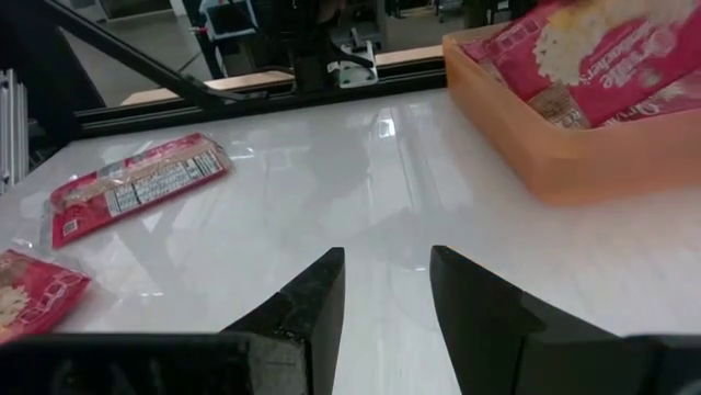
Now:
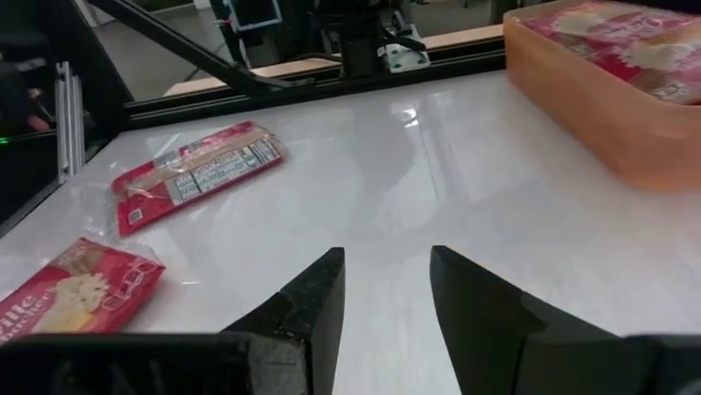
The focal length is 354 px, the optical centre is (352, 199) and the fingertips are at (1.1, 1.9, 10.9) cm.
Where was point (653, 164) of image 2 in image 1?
[557, 182]
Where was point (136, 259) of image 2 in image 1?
[62, 271]
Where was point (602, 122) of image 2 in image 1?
[518, 143]
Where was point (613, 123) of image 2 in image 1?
[526, 144]
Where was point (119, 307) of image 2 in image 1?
[37, 320]
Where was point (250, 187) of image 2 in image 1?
[192, 198]
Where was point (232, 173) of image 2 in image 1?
[174, 185]
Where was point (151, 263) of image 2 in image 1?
[76, 275]
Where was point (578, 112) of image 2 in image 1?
[501, 133]
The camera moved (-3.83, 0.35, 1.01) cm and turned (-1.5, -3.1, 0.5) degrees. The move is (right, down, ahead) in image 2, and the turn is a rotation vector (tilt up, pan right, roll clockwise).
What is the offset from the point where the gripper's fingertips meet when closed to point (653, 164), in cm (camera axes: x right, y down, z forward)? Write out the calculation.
Match in image 1: (557, 182)
Lens distortion: small
With the camera's turn undone = (557, 182) rotated by (1.5, 3.1, -0.5) degrees = (584, 170)
Parallax in x = 584 - 653 = -69 px
Pixels from centre = 584 - 352 = 232 px
Depth = (focal length * move right - pixels from centre * move ahead) / parallax = (354 * (-3.83) - 232 * 1.01) / (-69) = (-1355.82 - 234.32) / (-69) = -1590.14 / (-69) = 23.0 cm
Right of the camera ≈ 19.8 cm
Down from the camera ≈ -2.3 cm
Offset = (right, down, depth) - fingertips = (19.8, -2.3, 23.0) - (1.1, 1.9, 10.9) = (18.7, -4.2, 12.1) cm
If I closed now, would that point be between the fingertips? no
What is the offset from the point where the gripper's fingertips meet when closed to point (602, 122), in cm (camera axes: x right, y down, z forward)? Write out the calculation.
Match in image 1: (518, 143)
Lens distortion: small
With the camera's turn undone = (518, 143) rotated by (1.5, 3.1, -0.5) degrees = (542, 130)
Parallax in x = 542 - 602 = -60 px
Pixels from centre = 542 - 352 = 190 px
Depth = (focal length * move right - pixels from centre * move ahead) / parallax = (354 * (-3.83) - 190 * 1.01) / (-60) = (-1355.82 - 191.9) / (-60) = -1547.72 / (-60) = 25.8 cm
Right of the camera ≈ 18.5 cm
Down from the camera ≈ -5.7 cm
Offset = (right, down, depth) - fingertips = (18.5, -5.7, 25.8) - (1.1, 1.9, 10.9) = (17.4, -7.6, 14.9) cm
If I closed now, would that point be between the fingertips? no
